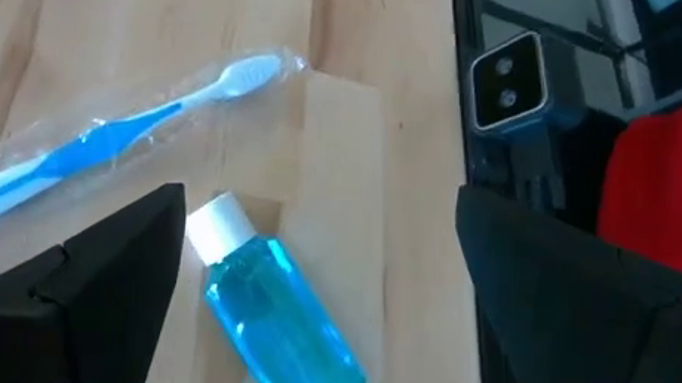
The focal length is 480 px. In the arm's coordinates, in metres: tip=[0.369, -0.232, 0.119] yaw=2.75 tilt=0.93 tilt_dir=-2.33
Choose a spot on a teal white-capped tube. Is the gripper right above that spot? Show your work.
Teal white-capped tube: at (272, 311)
Where the gripper would land: (205, 277)
Gap right in the image ≈ 0.025 m
Gap up in the image ≈ -0.010 m
Image right, in the arm's axes = (cos(yaw), sin(yaw)) = (cos(2.75), sin(2.75)) = (-0.924, 0.382)
Image up, in the arm's axes = (-sin(yaw), cos(yaw)) = (-0.382, -0.924)
Move = gap right × image right + gap up × image up = 0.025 × (-0.924, 0.382) + (-0.010) × (-0.382, -0.924) = (-0.019, 0.019) m
Goal = tip + move = (0.369, -0.232) + (-0.019, 0.019) = (0.350, -0.213) m
Distance to move = √((-0.019)² + 0.019²) = 0.027 m
Lined up (within 0.02 m)? 0.027 ≥ 0.02, so no
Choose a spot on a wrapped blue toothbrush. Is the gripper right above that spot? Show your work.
Wrapped blue toothbrush: at (94, 138)
Where the gripper would land: (205, 277)
Gap right in the image ≈ -0.048 m
Gap up in the image ≈ 0.047 m
Image right, in the arm's axes = (cos(yaw), sin(yaw)) = (cos(2.75), sin(2.75)) = (-0.924, 0.382)
Image up, in the arm's axes = (-sin(yaw), cos(yaw)) = (-0.382, -0.924)
Move = gap right × image right + gap up × image up = -0.048 × (-0.924, 0.382) + 0.047 × (-0.382, -0.924) = (0.026, -0.062) m
Goal = tip + move = (0.369, -0.232) + (0.026, -0.062) = (0.395, -0.294) m
Distance to move = √(0.026² + (-0.062)²) = 0.067 m
Lined up (within 0.02 m)? 0.067 ≥ 0.02, so no
